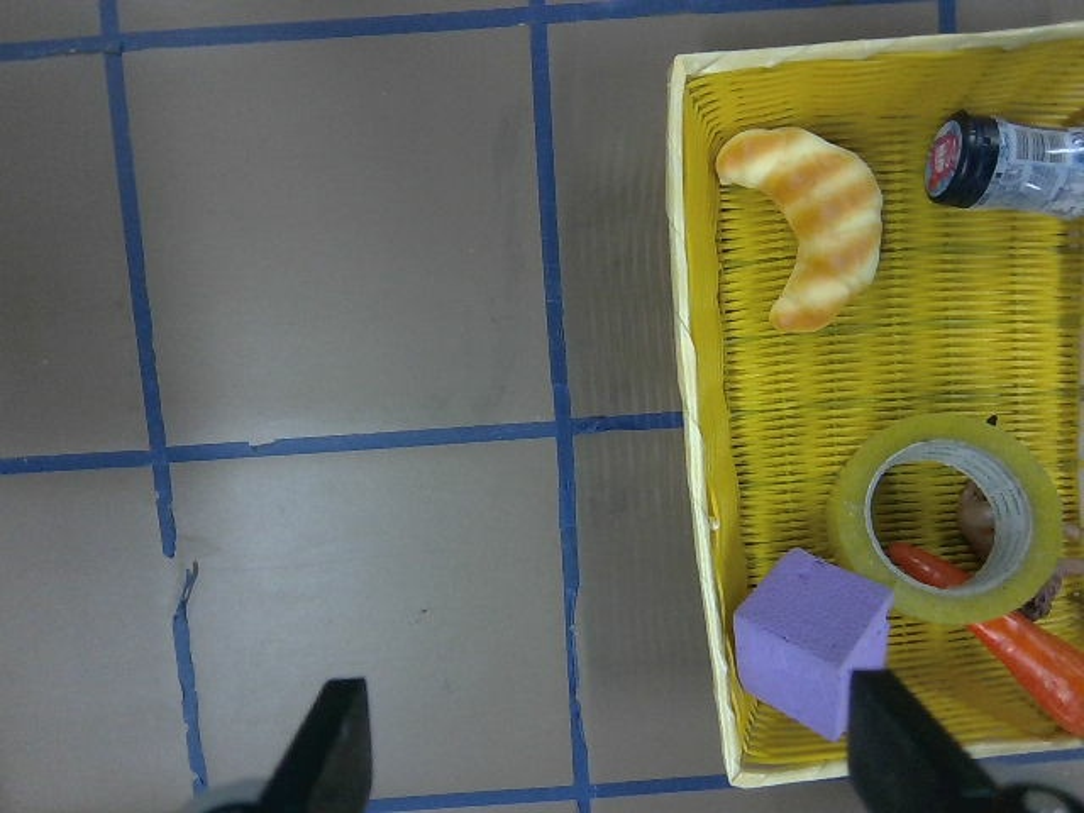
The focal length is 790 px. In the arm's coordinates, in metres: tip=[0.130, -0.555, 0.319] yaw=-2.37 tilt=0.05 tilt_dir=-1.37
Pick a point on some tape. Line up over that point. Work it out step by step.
Tape: at (1022, 495)
Going straight down, the gripper lands at: (556, 471)
Offset right in the image ≈ 0.243 m
Offset up in the image ≈ -0.009 m
Image right, in the arm's axes = (cos(yaw), sin(yaw)) = (cos(-2.37), sin(-2.37)) = (-0.717, -0.697)
Image up, in the arm's axes = (-sin(yaw), cos(yaw)) = (0.697, -0.717)
Move = offset right × image right + offset up × image up = 0.243 × (-0.717, -0.697) + (-0.009) × (0.697, -0.717) = (-0.181, -0.163) m
New position = tip + move = (0.130, -0.555) + (-0.181, -0.163) = (-0.051, -0.718) m
Distance to move = √((-0.181)² + (-0.163)²) = 0.244 m
Lined up to begin with (within 0.02 m)? 0.244 ≥ 0.02, so no
